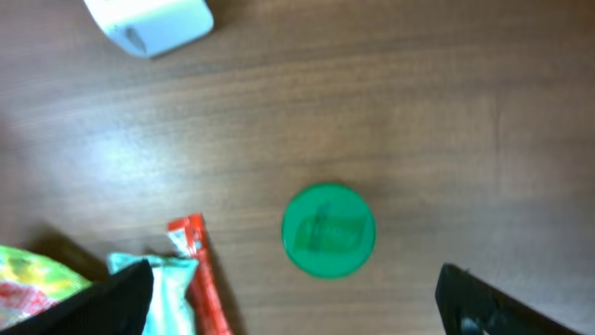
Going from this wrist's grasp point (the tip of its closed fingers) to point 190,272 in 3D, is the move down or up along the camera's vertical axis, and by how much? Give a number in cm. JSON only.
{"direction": "down", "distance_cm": 6.0}

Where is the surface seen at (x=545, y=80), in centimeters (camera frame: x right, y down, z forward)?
(23.2, -8.0, 27.6)

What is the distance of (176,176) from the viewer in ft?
0.981

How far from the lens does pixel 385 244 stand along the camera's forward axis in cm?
28.4

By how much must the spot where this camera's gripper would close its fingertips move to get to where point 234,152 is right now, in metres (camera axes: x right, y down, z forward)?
(-0.058, -0.049, 0.200)

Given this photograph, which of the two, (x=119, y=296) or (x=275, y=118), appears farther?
(x=275, y=118)

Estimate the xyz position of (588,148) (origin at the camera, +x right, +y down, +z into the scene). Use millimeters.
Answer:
(269, -17, 273)

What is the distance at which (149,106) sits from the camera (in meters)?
0.302

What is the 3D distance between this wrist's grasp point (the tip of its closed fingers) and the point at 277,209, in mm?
197

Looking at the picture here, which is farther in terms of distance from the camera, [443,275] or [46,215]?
[46,215]

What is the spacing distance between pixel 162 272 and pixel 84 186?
0.130 meters

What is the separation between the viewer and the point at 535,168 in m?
0.276

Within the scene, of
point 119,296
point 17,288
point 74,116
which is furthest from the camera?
point 74,116

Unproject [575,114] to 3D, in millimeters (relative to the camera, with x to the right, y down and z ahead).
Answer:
(257, -47, 274)

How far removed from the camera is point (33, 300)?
10.64 inches

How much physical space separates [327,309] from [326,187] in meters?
0.119

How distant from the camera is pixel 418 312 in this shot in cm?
28.1

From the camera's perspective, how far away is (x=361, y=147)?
11.29 inches

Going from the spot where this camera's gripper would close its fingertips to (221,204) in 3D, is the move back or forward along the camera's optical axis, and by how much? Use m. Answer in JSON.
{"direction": "forward", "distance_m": 0.201}

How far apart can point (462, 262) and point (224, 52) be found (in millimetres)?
304

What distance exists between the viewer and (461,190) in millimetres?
280

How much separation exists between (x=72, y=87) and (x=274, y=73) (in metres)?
0.211

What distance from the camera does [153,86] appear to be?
0.991 ft

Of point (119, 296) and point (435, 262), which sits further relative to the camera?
point (435, 262)

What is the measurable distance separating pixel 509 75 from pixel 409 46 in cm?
9.6

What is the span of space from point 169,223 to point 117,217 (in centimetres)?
5.6

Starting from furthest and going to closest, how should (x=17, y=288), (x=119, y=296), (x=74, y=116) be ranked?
(x=74, y=116), (x=17, y=288), (x=119, y=296)
